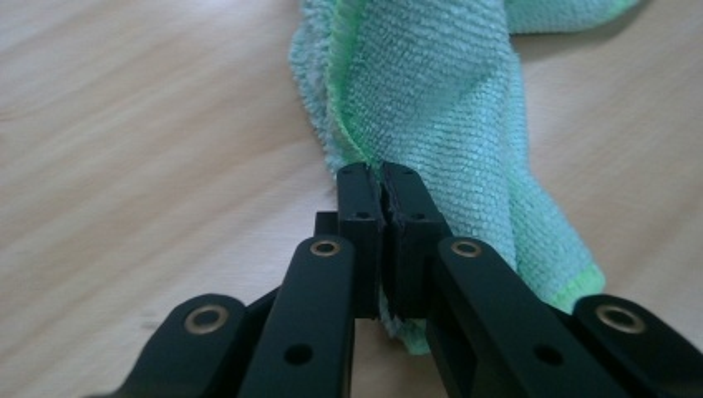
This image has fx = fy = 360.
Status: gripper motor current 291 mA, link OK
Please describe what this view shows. A black two-fingered gripper reaches in from the bottom of the frame and pinches a crumpled light teal cloth with brighter green edging. The cloth is over a pale surface with a wood grain pattern, and nothing else stands out in view.
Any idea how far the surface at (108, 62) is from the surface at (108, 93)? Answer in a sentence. distance from the surface at (108, 62) to the surface at (108, 93) is roughly 0.015 meters
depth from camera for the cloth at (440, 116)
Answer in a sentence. By my estimate, the cloth at (440, 116) is 0.104 meters from the camera.
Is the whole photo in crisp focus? No, the image is somewhat soft, and the wood grain in particular looks blurred.
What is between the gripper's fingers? Part of a cloth
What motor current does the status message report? 291 mA
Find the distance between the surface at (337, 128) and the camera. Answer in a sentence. The distance between the lens and the surface at (337, 128) is 0.107 meters.
